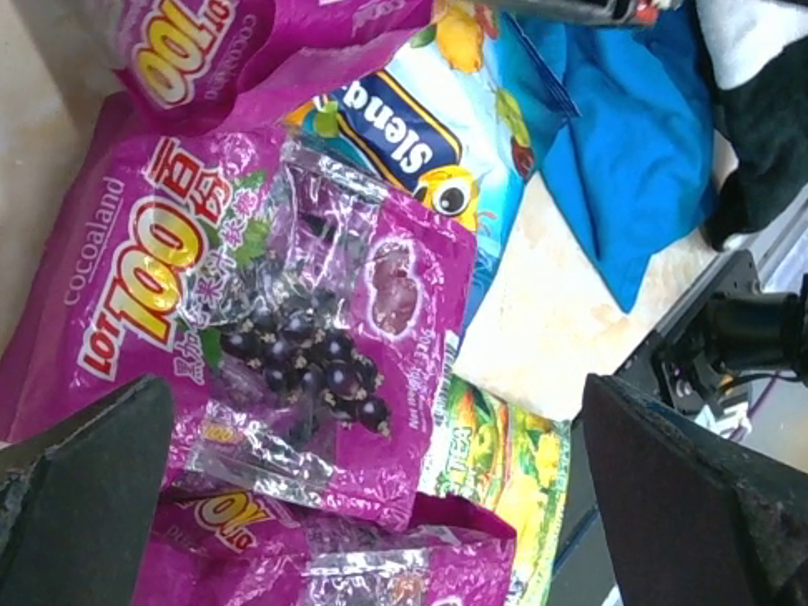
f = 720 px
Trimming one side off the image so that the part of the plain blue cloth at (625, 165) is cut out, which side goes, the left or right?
Right
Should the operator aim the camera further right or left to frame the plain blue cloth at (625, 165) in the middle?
Right
